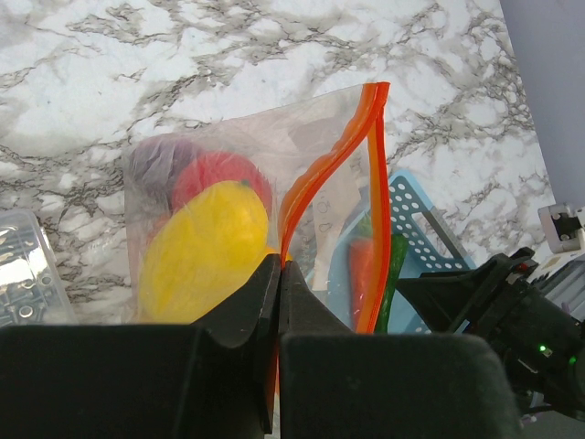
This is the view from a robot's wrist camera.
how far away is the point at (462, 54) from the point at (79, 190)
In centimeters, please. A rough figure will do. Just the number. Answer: 60
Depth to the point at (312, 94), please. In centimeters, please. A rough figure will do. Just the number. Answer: 45
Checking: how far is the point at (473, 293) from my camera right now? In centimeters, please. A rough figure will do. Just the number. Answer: 33
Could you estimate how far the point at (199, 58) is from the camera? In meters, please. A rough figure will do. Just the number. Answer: 0.39
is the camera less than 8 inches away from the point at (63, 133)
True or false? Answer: false
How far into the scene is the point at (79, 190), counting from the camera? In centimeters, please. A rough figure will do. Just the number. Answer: 33
